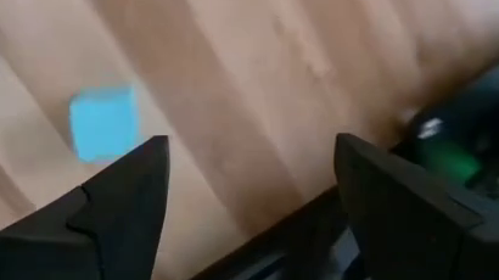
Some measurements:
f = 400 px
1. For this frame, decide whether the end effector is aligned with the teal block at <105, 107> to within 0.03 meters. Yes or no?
no
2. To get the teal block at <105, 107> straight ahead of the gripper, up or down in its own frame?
Down.
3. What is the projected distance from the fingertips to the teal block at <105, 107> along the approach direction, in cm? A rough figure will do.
Approx. 7 centimeters.
